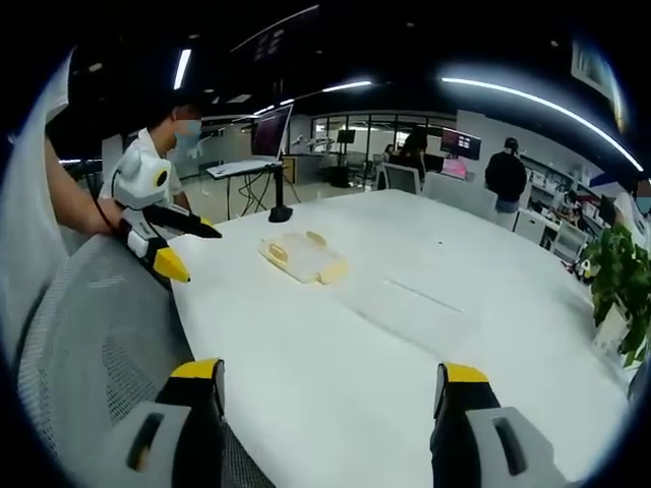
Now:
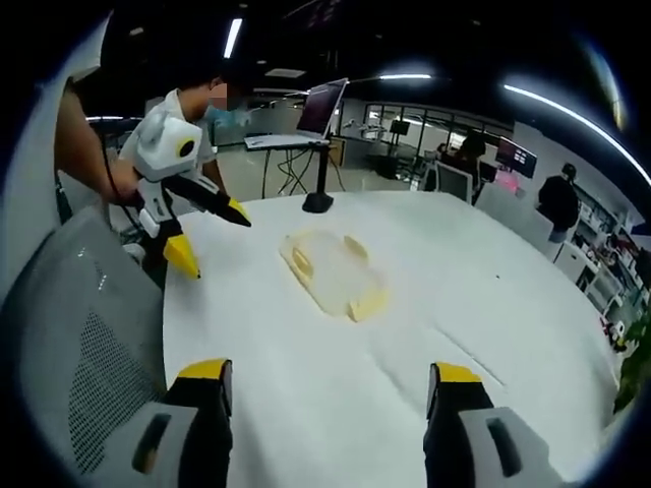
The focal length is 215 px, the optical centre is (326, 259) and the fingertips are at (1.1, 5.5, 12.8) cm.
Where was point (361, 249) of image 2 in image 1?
[321, 239]
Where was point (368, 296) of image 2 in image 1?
[332, 268]
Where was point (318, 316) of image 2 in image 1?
[296, 285]
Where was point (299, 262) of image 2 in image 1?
[276, 253]
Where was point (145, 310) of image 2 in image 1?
[159, 307]
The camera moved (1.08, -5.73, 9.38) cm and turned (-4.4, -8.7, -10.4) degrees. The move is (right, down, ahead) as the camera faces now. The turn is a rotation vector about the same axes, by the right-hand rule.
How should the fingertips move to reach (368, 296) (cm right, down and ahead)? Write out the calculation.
Same point in image 1: (332, 268)
Lens distortion: small
Without the rotation = (332, 268) rotated by (4.4, 8.7, 10.4) degrees = (365, 255)
Parallax in y = 255 − 296 = -41 px
Pixels from centre = 255 − 259 = -4 px
Depth = (focal length × move down − pixels from centre × move ahead) ÷ parallax = (215 × (-5.73) − (-4) × 9.38) ÷ (-41) = (-1231.95 − (-37.52)) ÷ (-41) = -1194.43 ÷ (-41) = 29.1 cm
Right of the camera = (x − centre x) × depth ÷ focal length = (368 − 326) × 29.1 ÷ 215 = 5.7 cm
Down from the camera = (y − centre y) × depth ÷ focal length = (296 − 259) × 29.1 ÷ 215 = 5.0 cm
Offset = (right, down, depth) − fingertips = (5.7, 5.0, 29.1) − (1.1, 5.5, 12.8) = (4.6, -0.5, 16.3) cm
Between the fingers? no
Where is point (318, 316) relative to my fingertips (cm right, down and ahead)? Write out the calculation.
Same point in image 1: (296, 285)
Lens distortion: small
Without the rotation = (296, 285) rotated by (4.4, 8.7, 10.4) degrees = (326, 265)
Parallax in y = 265 − 316 = -51 px
Pixels from centre = 265 − 259 = 6 px
Depth = (focal length × move down − pixels from centre × move ahead) ÷ parallax = (215 × (-5.73) − 6 × 9.38) ÷ (-51) = (-1231.95 − 56.28) ÷ (-51) = -1288.23 ÷ (-51) = 25.3 cm
Right of the camera ≈ -1.0 cm
Down from the camera ≈ 6.9 cm
Offset = (right, down, depth) − fingertips = (-1.0, 6.9, 25.3) − (1.1, 5.5, 12.8) = (-2.1, 1.4, 12.5) cm
Between the fingers? no
